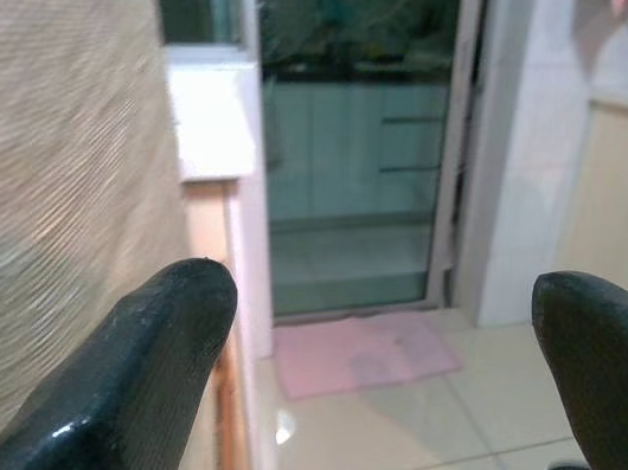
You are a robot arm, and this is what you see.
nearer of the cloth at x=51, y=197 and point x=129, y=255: The cloth at x=51, y=197
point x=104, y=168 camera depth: 15.7cm
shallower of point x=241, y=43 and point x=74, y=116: Point x=74, y=116
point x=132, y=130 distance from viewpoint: 20.3cm
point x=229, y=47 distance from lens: 110.4cm
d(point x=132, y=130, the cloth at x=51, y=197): 9.4cm
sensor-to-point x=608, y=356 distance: 7.3cm
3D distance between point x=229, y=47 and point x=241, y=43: 3.7cm
